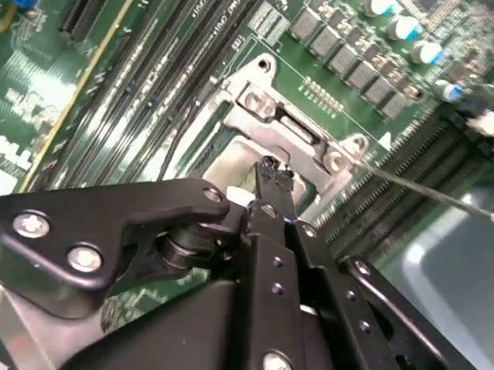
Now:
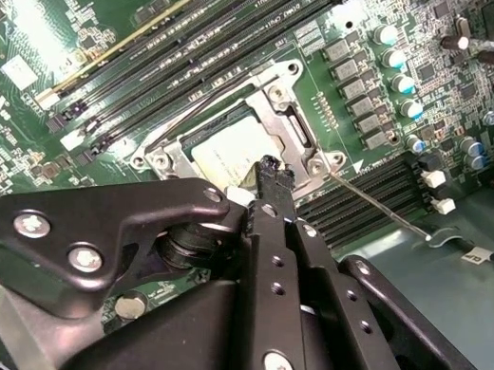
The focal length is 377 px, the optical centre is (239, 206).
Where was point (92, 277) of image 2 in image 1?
on the gripper
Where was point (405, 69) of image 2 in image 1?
[399, 9]
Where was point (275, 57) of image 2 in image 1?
[238, 62]
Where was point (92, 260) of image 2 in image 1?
on the gripper
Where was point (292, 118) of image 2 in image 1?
[284, 120]
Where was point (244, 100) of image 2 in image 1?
[222, 122]
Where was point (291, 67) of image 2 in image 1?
[261, 65]
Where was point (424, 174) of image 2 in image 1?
[471, 122]
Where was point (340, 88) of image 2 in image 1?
[328, 64]
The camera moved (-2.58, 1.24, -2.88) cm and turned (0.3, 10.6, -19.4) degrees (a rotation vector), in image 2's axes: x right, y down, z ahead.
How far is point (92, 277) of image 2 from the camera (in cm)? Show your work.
Match in image 1: it moves with the camera, so can't triangulate
Depth by eye ≈ 7.0 cm
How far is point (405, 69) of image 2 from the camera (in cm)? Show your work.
Match in image 1: (399, 9)
Lens distortion: small
Without the rotation = (399, 9) rotated by (-0.3, -10.6, 19.4) degrees = (373, 74)
Parallax in x = 373 - 405 = -32 px
Pixels from centre = 373 - 239 = 134 px
Depth = (focal length * move right - pixels from centre * move ahead) / parallax = (377 * (-2.58) - 134 * (-2.88)) / (-32) = (-972.66 - (-385.92)) / (-32) = -586.74 / (-32) = 18.3 cm
